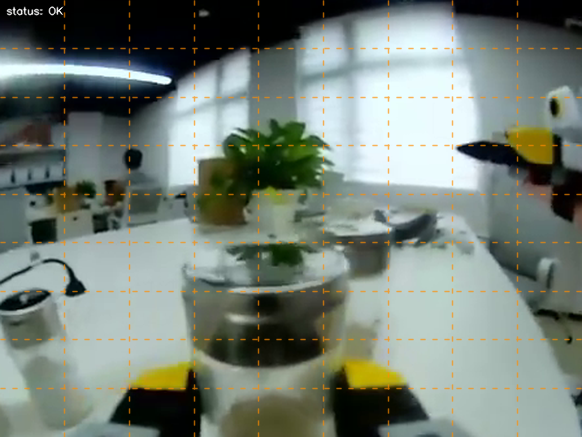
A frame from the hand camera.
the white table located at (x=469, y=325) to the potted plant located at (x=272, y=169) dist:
71 centimeters
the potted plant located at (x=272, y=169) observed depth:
85 centimeters
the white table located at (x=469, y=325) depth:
25 centimeters
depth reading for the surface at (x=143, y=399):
7 centimeters
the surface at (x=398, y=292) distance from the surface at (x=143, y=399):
36 centimeters
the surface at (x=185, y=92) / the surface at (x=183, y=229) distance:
359 centimeters
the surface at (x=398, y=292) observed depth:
36 centimeters
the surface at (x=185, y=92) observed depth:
365 centimeters
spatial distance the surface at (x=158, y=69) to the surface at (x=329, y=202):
355 centimeters
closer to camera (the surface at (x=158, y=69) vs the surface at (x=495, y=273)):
the surface at (x=495, y=273)
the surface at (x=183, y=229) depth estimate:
92 centimeters
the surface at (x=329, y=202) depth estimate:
136 centimeters
